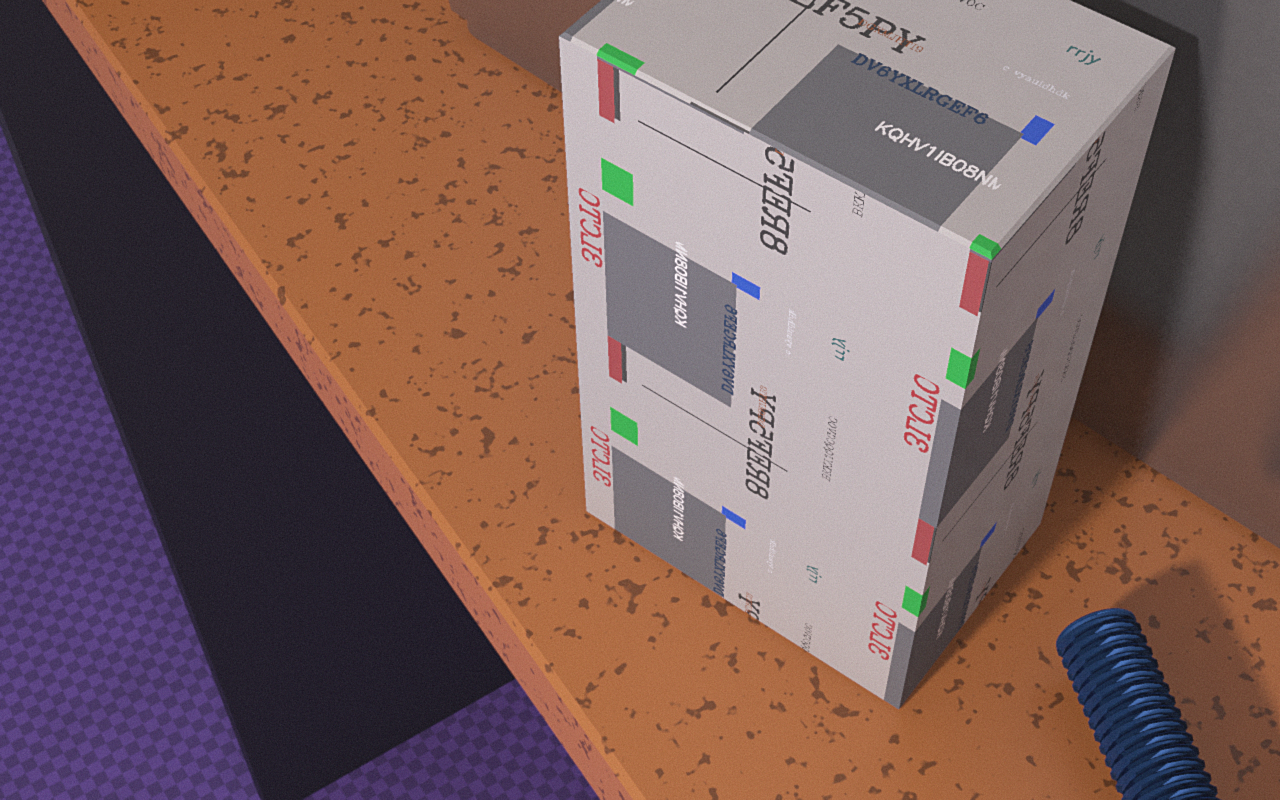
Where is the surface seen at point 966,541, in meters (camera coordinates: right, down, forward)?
(0.071, 0.031, 0.404)

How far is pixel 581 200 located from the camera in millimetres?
378

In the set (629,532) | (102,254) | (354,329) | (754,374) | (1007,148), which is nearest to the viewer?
(1007,148)

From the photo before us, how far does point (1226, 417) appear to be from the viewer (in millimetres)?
434

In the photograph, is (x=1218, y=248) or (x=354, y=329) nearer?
(x=1218, y=248)

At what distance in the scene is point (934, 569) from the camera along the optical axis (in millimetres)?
392

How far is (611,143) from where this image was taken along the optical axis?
0.358 metres

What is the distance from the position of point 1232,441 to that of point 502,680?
1014 mm

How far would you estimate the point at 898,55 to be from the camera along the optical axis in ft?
1.118

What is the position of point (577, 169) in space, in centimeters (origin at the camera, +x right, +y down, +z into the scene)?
(-1.2, -4.6, 37.1)

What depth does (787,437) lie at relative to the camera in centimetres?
38.7

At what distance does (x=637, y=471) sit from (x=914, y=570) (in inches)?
3.06

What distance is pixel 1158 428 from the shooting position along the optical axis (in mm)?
459

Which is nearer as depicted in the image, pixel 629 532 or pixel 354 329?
pixel 629 532

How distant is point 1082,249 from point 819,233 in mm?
58

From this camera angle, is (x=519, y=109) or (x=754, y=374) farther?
(x=519, y=109)

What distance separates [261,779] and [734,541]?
94.5 cm

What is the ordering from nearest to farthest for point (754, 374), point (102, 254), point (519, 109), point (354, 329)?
point (754, 374), point (354, 329), point (519, 109), point (102, 254)

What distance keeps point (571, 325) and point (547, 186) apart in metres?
0.053

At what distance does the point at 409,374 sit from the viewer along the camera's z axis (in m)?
0.498

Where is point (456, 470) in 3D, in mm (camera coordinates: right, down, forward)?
(-47, 18, 478)

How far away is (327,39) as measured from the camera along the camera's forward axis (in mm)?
580

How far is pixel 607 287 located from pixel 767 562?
79mm
